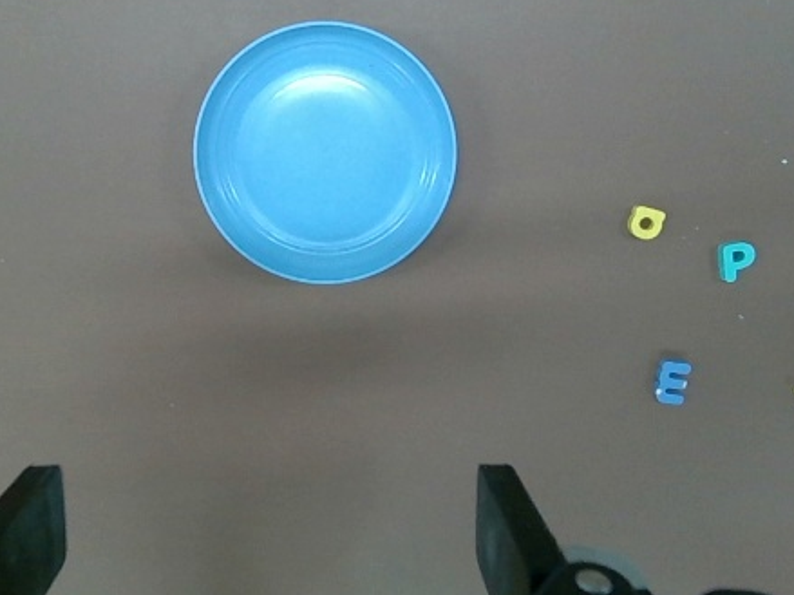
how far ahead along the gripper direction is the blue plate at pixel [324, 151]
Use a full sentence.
Moving straight along its axis, the tool tip reaches the level of the blue plate at pixel [324, 151] after 38.9 cm.
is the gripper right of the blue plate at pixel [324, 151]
No.
